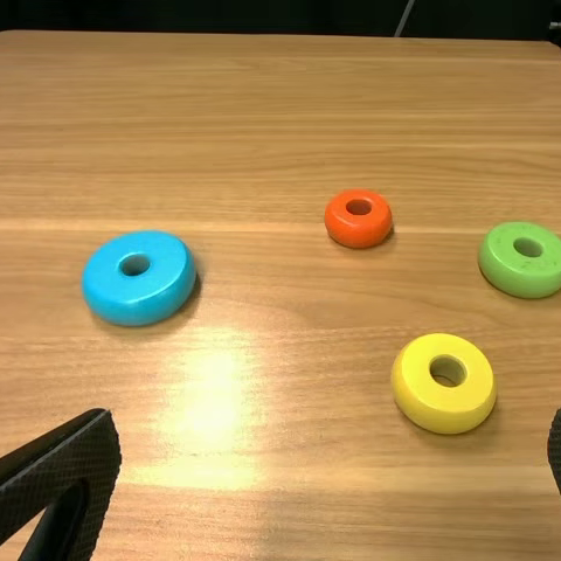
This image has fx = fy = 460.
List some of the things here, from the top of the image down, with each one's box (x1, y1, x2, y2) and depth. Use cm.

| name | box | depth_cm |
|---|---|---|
| red-orange ring | [325, 189, 393, 249] | 28.4 |
| blue ring | [82, 230, 196, 326] | 24.4 |
| yellow ring | [392, 333, 497, 434] | 19.8 |

